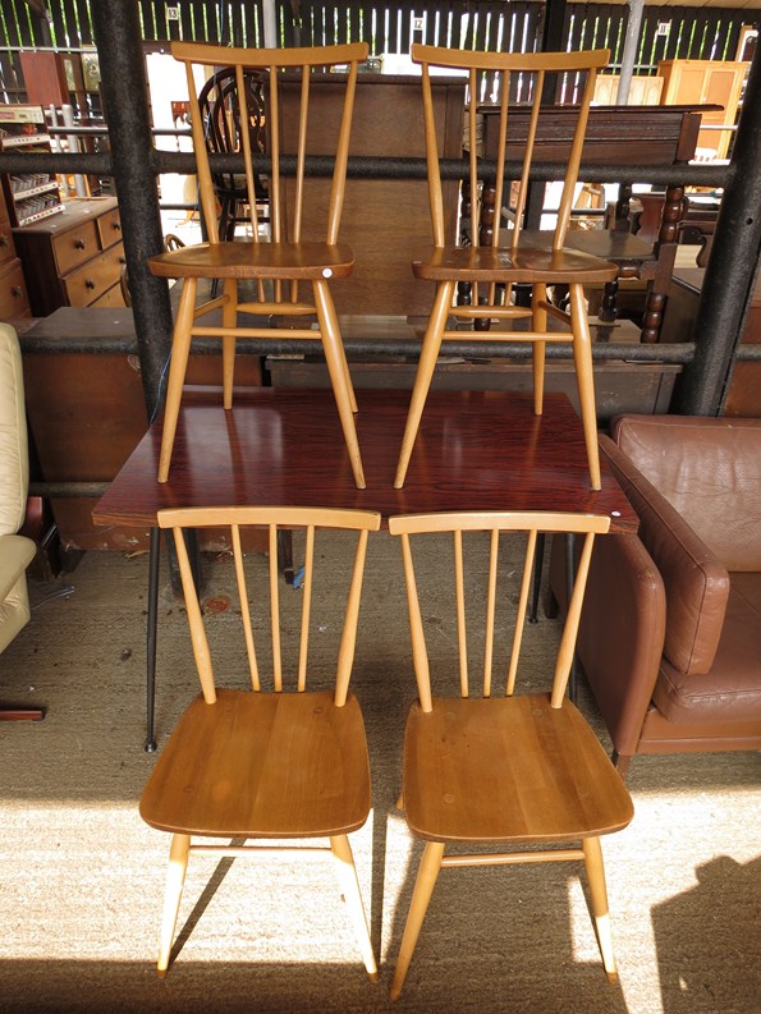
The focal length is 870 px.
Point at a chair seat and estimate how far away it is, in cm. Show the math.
Location: (262, 767)
Edge pixels: (147, 785), (365, 757)
Size in the image = √((365 − 147)² + (785 − 757)²) = 220 px
Actual size ≈ 37.7 cm
Distance from the camera = focal length × actual size ÷ size in the image = 870 × 37.7 ÷ 220 = 149.1 cm
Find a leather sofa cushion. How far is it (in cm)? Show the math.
Location: (677, 572)
Edge pixels: (603, 436), (713, 664)
Size in the image = √((713 − 603)² + (664 − 436)²) = 253 px
Actual size ≈ 48.6 cm
Distance from the camera = focal length × actual size ÷ size in the image = 870 × 48.6 ÷ 253 = 167.1 cm
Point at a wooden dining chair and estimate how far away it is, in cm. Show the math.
Location: (500, 732)
Edge pixels: (473, 513), (611, 977)
Size in the image = √((611 − 473)² + (977 − 513)²) = 484 px
Actual size ≈ 85.0 cm
Distance from the camera = focal length × actual size ÷ size in the image = 870 × 85.0 ÷ 484 = 152.8 cm
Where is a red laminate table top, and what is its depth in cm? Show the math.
Location: (320, 468)
Edge pixels: (124, 464), (604, 460)
Size in the image = √((604 − 124)² + (464 − 460)²) = 480 px
Actual size ≈ 99.1 cm
Distance from the camera = focal length × actual size ÷ size in the image = 870 × 99.1 ÷ 480 = 179.6 cm
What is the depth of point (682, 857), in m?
1.773
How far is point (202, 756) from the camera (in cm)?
152.6
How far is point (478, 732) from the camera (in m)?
1.591
